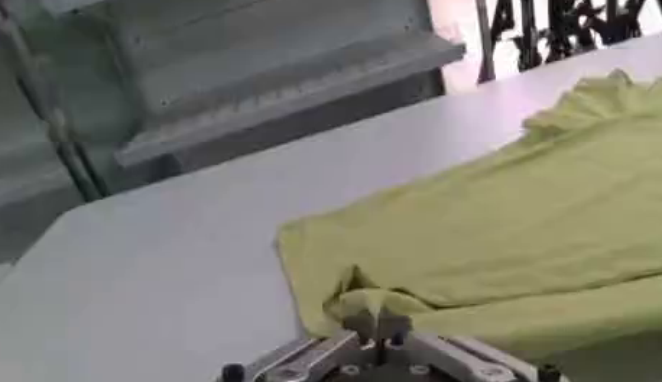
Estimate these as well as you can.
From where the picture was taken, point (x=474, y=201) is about 41 cm away.
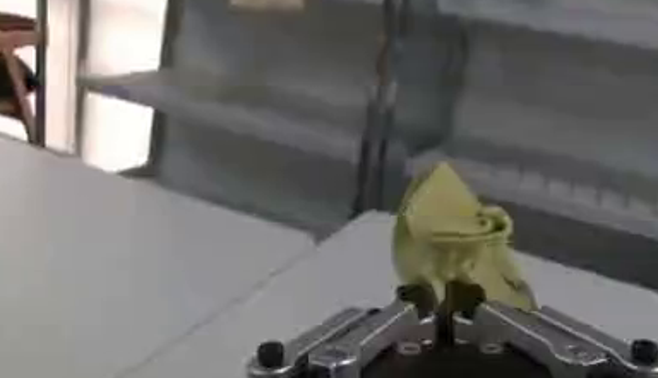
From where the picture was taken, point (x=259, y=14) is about 174 cm away.
